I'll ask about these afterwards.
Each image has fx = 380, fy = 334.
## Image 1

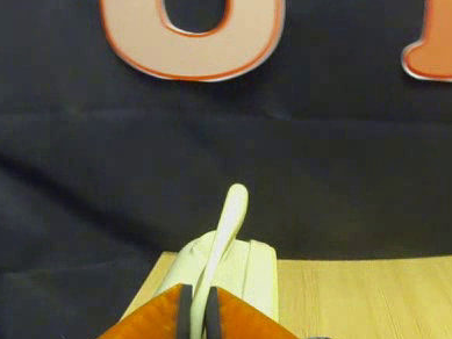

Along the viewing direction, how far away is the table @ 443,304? 522 mm
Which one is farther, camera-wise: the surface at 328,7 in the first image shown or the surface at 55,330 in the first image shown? the surface at 55,330 in the first image shown
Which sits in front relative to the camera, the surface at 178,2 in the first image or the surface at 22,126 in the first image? the surface at 178,2 in the first image
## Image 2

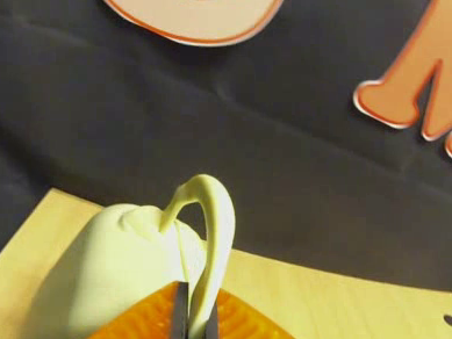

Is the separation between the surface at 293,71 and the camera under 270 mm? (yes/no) no
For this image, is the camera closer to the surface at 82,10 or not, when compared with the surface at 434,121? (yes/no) yes
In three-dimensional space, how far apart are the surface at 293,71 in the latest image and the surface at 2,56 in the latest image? 469 mm
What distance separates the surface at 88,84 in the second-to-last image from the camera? 551 mm
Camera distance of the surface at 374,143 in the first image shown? 560 mm
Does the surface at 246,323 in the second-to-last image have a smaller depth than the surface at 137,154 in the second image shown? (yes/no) yes
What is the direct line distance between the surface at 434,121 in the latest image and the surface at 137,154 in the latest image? 537 mm
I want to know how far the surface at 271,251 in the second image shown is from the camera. 797 mm
